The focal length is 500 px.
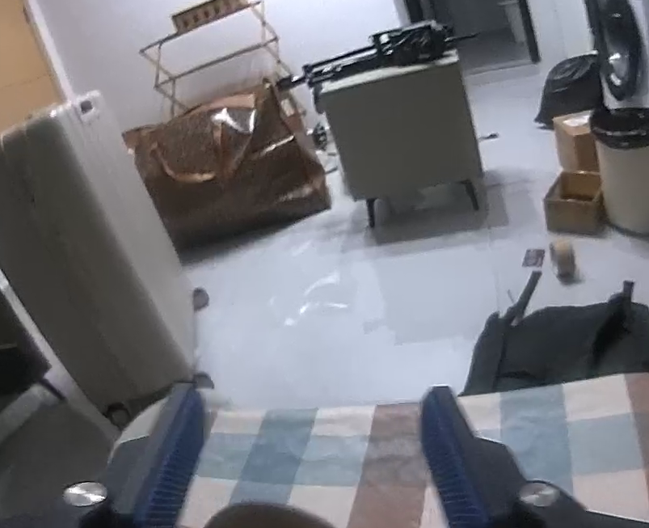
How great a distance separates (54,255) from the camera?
0.922 m

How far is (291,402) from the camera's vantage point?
42.15 inches

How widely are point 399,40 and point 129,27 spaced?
190.6 centimetres

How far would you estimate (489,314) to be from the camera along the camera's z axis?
1099 mm

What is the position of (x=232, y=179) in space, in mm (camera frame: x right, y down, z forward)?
(-332, -307, 1764)

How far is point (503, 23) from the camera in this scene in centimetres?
406.7

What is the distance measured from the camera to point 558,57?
2667 mm

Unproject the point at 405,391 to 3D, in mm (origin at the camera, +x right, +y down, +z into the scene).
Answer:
(166, 261, 988)

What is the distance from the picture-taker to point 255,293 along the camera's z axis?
152.0 centimetres

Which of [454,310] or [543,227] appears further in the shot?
[543,227]

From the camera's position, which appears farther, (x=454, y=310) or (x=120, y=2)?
(x=120, y=2)

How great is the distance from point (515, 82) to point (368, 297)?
2098mm

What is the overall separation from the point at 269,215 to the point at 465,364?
1.079m

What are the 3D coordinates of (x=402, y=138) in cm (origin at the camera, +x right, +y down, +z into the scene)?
(23.5, -37.4, 144.6)

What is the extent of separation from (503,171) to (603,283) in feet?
2.577

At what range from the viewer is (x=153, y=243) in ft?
4.025

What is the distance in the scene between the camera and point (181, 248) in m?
1.934

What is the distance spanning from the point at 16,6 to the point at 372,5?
7.201ft

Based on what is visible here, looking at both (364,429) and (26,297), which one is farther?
(26,297)

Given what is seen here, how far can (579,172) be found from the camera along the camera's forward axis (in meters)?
1.322

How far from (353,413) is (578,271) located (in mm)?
849

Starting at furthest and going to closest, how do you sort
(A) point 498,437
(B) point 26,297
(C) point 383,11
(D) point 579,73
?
(C) point 383,11, (D) point 579,73, (B) point 26,297, (A) point 498,437

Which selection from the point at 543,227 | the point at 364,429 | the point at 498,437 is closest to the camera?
the point at 498,437
